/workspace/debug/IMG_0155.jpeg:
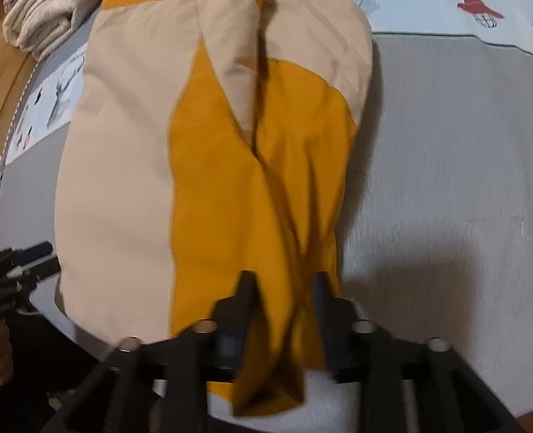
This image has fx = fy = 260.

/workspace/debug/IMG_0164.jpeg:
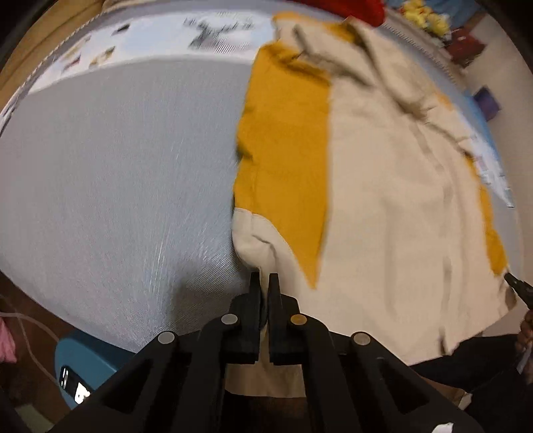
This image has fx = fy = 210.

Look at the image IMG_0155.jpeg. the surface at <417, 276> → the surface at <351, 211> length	7.2 centimetres
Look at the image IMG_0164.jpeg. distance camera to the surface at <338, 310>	15.3 centimetres
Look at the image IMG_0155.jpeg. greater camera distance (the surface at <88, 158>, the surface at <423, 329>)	The surface at <88, 158>
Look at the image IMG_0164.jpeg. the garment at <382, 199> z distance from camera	18.4 centimetres
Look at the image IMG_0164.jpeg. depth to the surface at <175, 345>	6.0 centimetres
